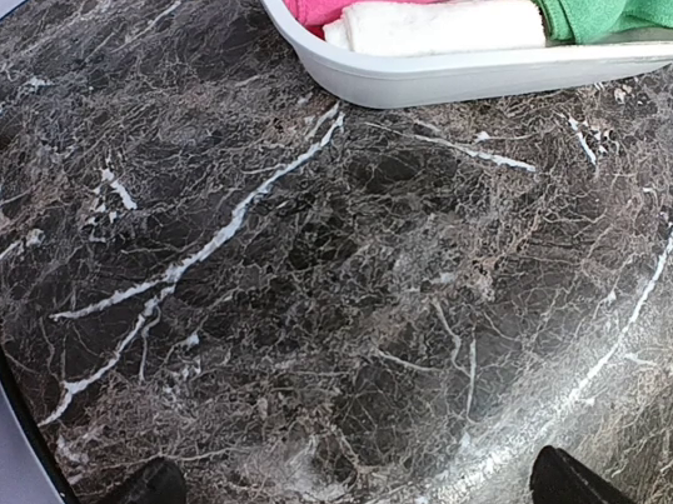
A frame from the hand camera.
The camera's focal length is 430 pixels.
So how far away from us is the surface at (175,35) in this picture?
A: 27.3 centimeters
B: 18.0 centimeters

A

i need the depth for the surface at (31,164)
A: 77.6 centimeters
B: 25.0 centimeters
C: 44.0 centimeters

B

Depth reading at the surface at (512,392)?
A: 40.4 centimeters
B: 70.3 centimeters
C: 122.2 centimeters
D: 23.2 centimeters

D

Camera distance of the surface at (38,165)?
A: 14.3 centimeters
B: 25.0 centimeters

B

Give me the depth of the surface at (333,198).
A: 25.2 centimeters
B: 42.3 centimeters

A

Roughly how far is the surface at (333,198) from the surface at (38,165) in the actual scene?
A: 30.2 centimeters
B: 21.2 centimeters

B

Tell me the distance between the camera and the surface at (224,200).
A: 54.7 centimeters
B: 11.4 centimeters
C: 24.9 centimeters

C

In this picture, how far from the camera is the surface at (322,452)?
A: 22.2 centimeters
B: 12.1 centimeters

A

